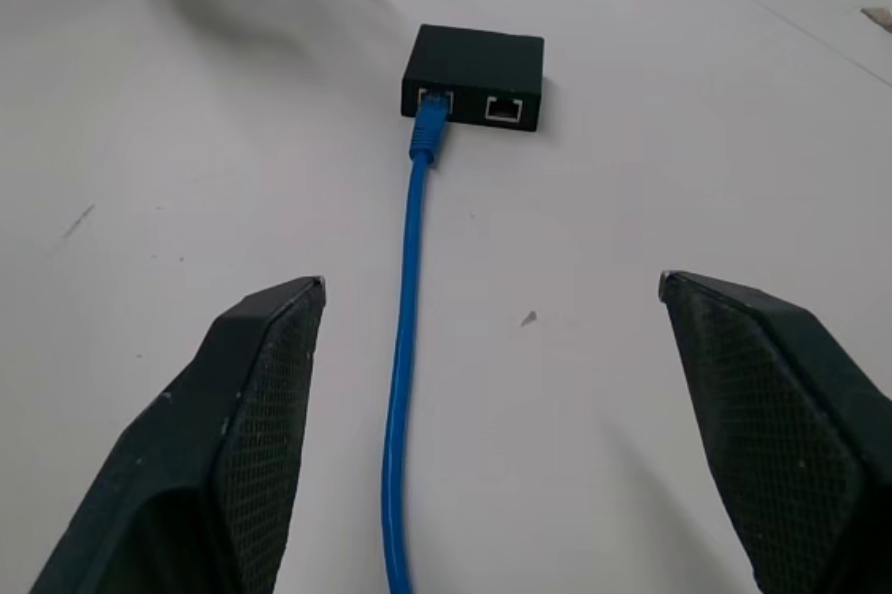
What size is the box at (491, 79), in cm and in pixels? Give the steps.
True size ≈ 5.4 cm
Endpoints: (406, 69), (542, 85)
Apparent size = √((542 − 406)² + (85 − 69)²) = 137 px
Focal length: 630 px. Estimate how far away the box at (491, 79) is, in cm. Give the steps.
Depth = focal length × true size ÷ apparent size = 630 × 5.4 ÷ 137 = 24.8 cm
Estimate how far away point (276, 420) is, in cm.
7.5
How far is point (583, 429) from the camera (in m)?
0.165
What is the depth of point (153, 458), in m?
0.060
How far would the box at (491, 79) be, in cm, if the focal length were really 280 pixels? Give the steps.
Depth = focal length × true size ÷ apparent size = 280 × 5.4 ÷ 137 = 11.0 cm
